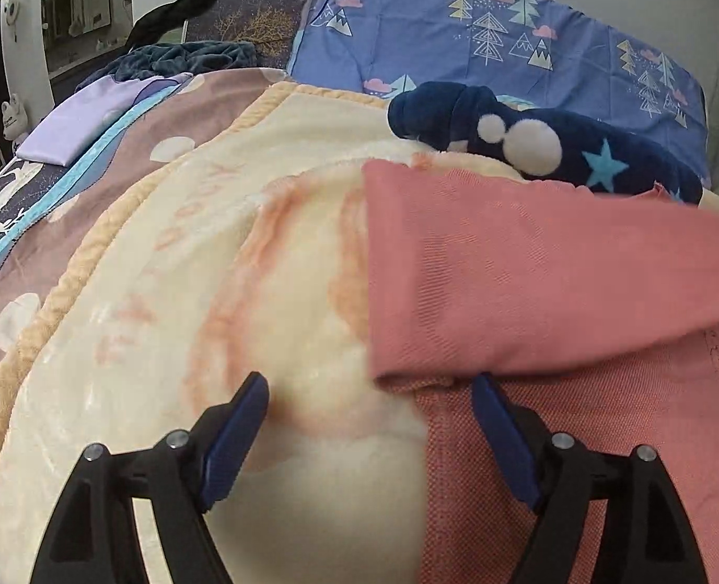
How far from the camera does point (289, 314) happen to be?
152 mm

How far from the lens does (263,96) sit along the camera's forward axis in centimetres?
46.5

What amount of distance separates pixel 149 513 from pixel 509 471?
0.440 ft

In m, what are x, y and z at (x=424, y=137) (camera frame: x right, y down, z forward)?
(0.070, -0.169, 0.316)

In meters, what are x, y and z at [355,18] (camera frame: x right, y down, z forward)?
(-0.019, -0.807, 0.690)

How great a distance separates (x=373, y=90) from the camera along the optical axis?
0.725m

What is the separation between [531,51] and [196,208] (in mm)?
981

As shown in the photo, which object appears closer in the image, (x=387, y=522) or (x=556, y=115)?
(x=387, y=522)

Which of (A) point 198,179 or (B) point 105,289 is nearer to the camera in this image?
(B) point 105,289

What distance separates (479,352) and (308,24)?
1016 mm

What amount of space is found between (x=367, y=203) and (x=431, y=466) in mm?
148

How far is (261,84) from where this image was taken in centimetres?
49.3

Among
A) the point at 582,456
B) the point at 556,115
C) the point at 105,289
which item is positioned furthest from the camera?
the point at 556,115

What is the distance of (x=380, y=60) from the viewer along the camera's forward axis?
72.9 centimetres

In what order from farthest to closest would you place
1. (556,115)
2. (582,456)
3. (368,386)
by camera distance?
(556,115), (368,386), (582,456)

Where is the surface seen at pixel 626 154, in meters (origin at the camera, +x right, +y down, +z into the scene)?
(0.265, -0.137, 0.215)

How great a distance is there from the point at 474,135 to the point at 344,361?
0.267 meters

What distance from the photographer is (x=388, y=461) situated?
106 mm

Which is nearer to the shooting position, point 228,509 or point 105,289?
point 228,509

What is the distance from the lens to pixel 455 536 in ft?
0.269

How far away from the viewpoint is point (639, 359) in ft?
0.381

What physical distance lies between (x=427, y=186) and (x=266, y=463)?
0.577ft

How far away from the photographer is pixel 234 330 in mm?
145
